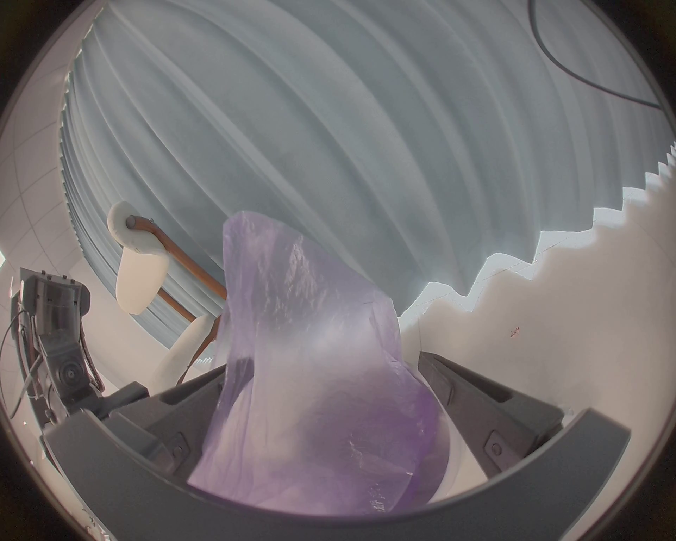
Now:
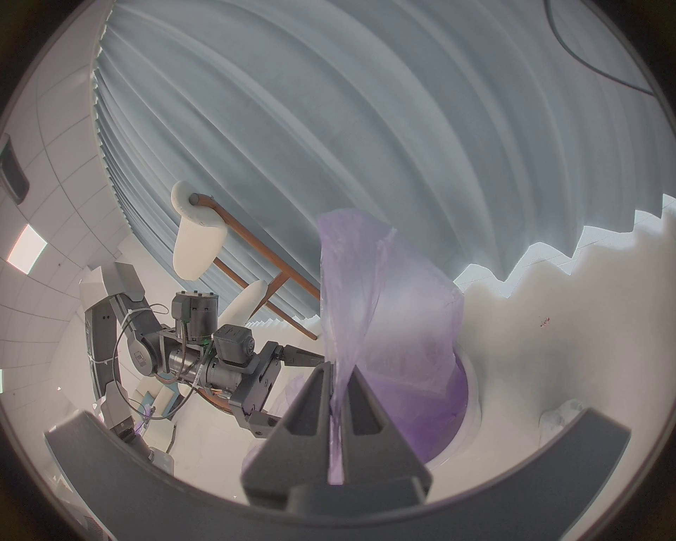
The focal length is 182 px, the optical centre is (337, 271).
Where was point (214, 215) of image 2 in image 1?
[153, 241]
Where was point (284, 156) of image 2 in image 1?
[230, 177]
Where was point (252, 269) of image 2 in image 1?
[203, 303]
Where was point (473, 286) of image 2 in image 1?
[435, 305]
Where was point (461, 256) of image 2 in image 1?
[419, 275]
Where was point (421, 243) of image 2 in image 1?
[377, 265]
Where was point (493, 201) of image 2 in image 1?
[448, 217]
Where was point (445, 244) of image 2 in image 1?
[402, 265]
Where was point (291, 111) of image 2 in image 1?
[238, 127]
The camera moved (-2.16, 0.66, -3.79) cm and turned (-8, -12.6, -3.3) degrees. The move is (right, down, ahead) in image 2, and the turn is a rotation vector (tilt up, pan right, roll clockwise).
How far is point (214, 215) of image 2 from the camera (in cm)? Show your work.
Match in image 1: (153, 241)
Lens distortion: too large to triangulate
Estimated depth ≈ 41.2 cm
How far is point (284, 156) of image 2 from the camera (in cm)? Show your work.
Match in image 1: (230, 177)
Lens distortion: too large to triangulate
Estimated depth ≈ 44.6 cm
